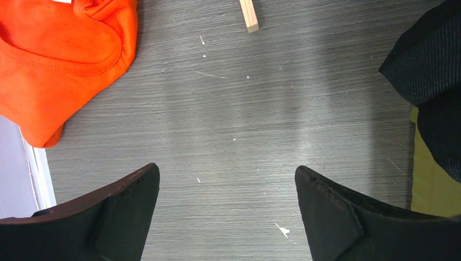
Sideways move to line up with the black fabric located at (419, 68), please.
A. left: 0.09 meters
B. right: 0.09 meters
B.
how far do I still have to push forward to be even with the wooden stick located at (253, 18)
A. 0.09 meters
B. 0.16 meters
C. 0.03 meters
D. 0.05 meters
B.
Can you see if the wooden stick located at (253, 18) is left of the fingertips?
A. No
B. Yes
A.
